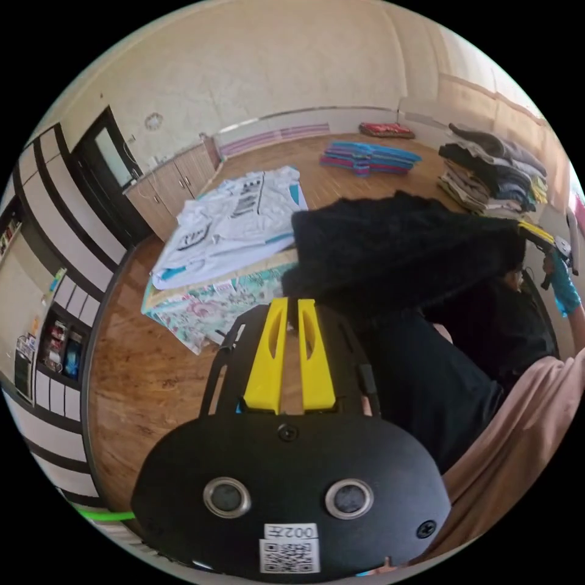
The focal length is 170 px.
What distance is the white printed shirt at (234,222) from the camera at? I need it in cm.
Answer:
around 51.9 cm
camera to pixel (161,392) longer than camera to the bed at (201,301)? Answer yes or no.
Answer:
yes
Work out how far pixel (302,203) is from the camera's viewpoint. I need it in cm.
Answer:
around 51.8 cm
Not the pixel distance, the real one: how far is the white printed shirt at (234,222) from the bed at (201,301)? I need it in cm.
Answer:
around 27.7 cm
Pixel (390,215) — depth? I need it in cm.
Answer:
around 33.6 cm
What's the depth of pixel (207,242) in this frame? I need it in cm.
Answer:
around 48.8 cm
